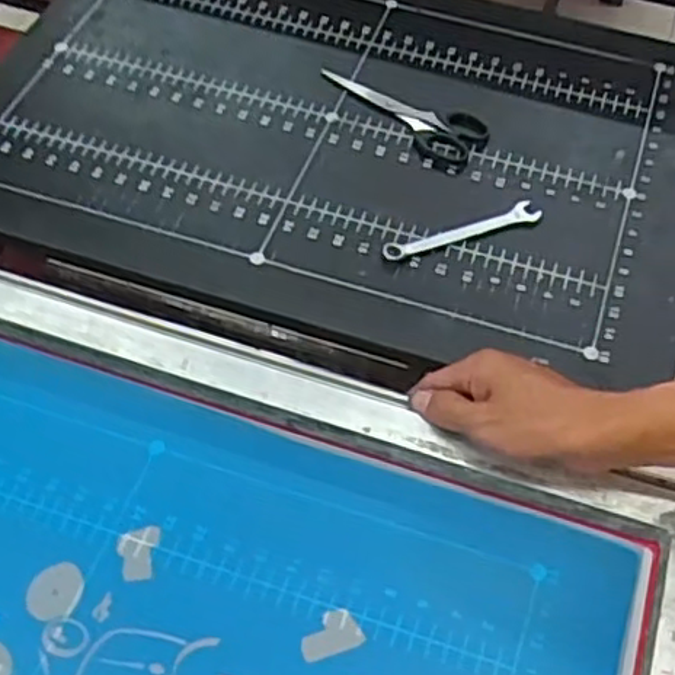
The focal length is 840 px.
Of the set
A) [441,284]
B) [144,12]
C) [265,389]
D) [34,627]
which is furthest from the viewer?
[144,12]

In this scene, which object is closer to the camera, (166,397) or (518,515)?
(518,515)

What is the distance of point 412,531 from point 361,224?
0.832 ft

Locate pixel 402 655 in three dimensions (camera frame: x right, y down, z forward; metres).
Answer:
(0.037, 0.180, 0.463)

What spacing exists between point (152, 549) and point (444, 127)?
1.353 feet

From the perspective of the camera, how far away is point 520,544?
0.500 metres

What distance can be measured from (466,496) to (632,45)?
482 millimetres

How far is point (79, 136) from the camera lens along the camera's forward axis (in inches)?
28.29

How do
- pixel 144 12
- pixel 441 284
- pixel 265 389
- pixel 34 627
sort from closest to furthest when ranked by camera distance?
pixel 34 627, pixel 265 389, pixel 441 284, pixel 144 12

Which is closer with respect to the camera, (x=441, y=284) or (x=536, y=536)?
(x=536, y=536)

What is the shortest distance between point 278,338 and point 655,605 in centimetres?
30.6

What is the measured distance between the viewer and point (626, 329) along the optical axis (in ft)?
1.930

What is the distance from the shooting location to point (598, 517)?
19.53 inches

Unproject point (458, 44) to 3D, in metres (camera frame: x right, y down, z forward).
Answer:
(0.111, -0.264, 0.771)

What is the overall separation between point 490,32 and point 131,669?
61.7 cm

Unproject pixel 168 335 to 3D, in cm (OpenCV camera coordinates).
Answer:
(-11.1, -0.1, 56.1)

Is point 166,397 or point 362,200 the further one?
point 362,200

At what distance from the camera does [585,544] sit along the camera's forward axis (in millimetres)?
497

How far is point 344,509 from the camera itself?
51.2cm

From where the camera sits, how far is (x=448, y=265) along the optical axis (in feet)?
2.058

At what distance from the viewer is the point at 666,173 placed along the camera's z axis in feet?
2.219

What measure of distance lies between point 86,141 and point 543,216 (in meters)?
0.374

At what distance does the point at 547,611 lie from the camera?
0.477 meters
